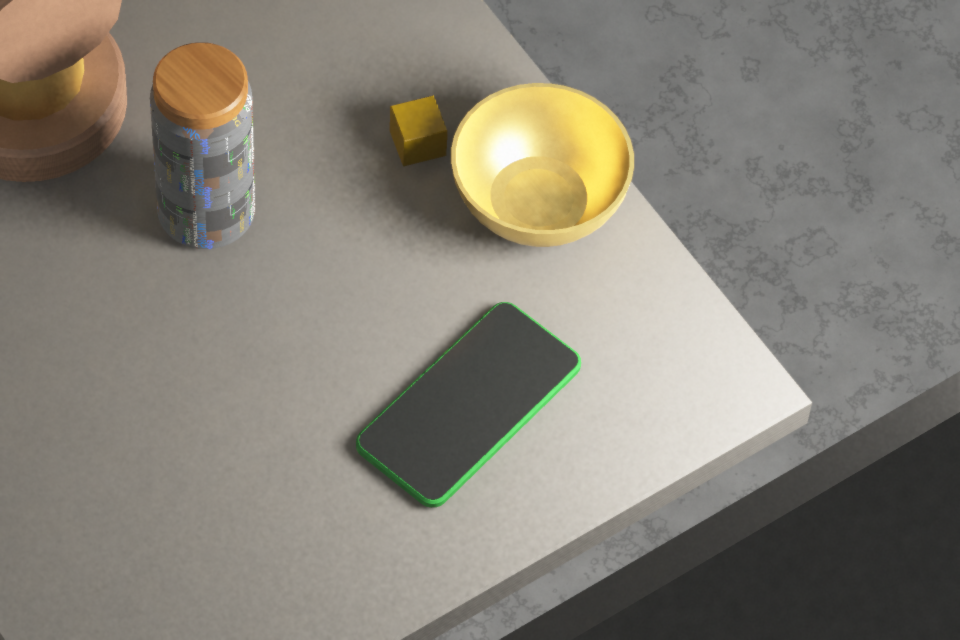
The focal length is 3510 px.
the bowl at pixel (542, 163)–the phone at pixel (468, 404) distance (metres):
0.19
depth to the jar at pixel (203, 145) (metres):
2.18
the bowl at pixel (542, 163) z distance from camera (metres):
2.32
nearer the camera, the block at pixel (418, 130) or the spot at (849, 46):
block at pixel (418, 130)
the phone at pixel (468, 404) camera depth (metres):
2.22
the spot at (448, 473) camera distance (metres):
2.19
